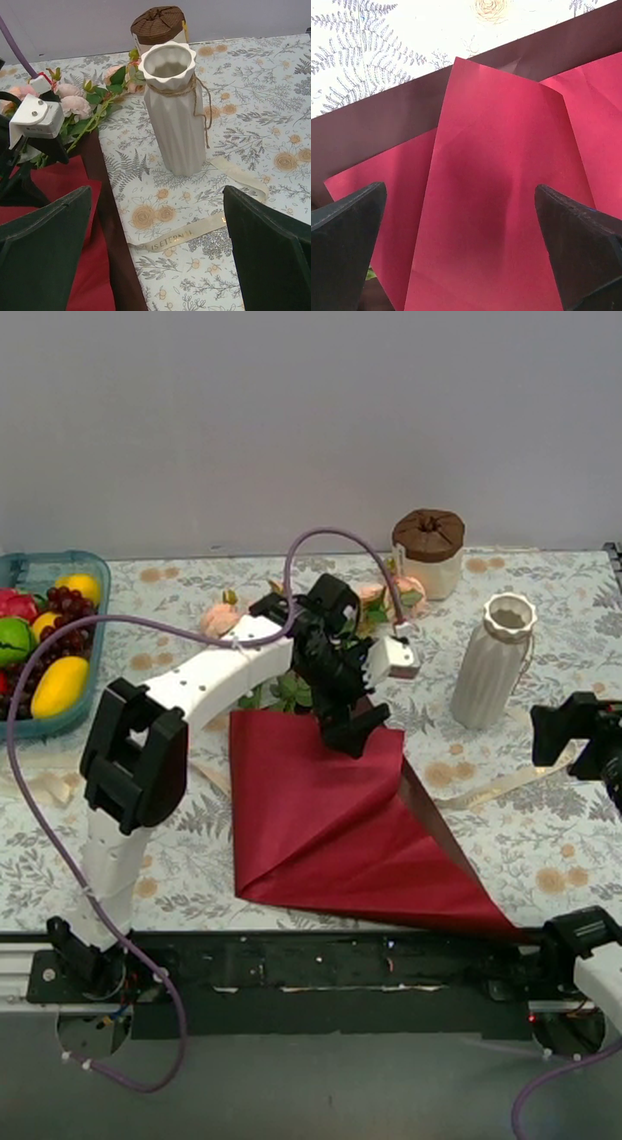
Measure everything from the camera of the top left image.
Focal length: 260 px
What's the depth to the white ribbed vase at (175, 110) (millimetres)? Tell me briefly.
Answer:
I'd estimate 326 mm.
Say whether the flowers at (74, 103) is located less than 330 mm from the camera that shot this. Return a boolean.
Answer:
false
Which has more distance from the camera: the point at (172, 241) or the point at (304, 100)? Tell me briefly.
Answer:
The point at (304, 100) is deeper.
